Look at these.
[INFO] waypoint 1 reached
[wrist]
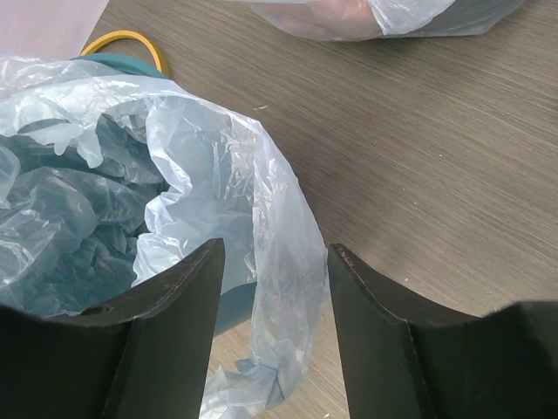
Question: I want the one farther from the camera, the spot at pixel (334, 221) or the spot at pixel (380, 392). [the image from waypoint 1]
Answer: spot at pixel (334, 221)

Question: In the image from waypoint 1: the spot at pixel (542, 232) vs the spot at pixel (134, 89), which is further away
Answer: spot at pixel (542, 232)

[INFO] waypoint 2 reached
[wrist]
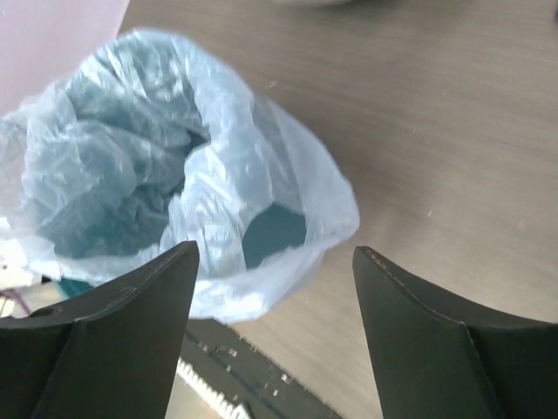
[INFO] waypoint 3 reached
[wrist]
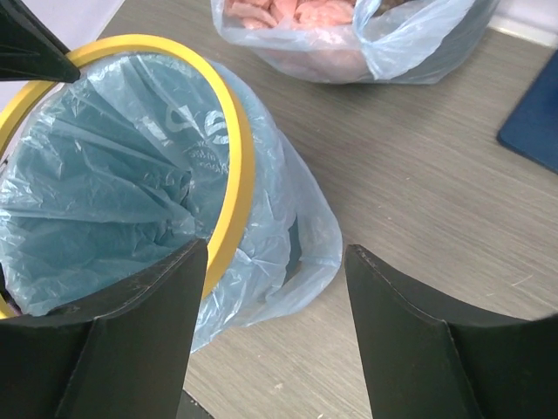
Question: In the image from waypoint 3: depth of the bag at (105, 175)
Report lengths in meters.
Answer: 0.362

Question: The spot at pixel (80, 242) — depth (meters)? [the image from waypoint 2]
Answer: 0.325

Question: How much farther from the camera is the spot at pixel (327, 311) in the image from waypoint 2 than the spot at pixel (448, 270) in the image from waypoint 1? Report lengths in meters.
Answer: 0.086

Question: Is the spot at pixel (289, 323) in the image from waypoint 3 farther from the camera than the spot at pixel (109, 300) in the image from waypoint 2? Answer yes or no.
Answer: yes

